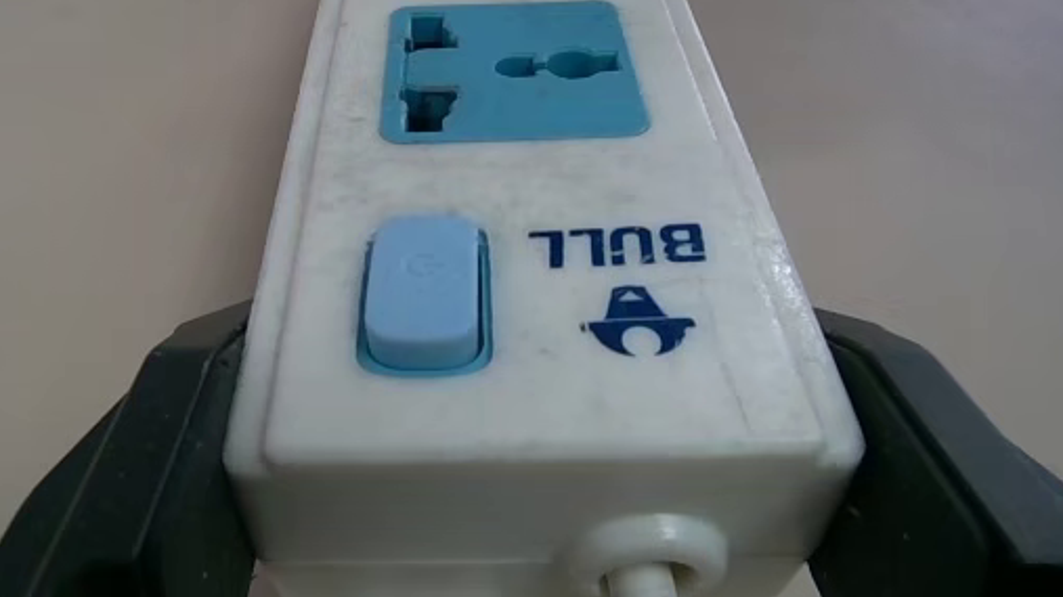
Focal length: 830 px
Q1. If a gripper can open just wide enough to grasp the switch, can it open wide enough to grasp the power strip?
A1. No

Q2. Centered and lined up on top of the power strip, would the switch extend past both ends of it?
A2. No

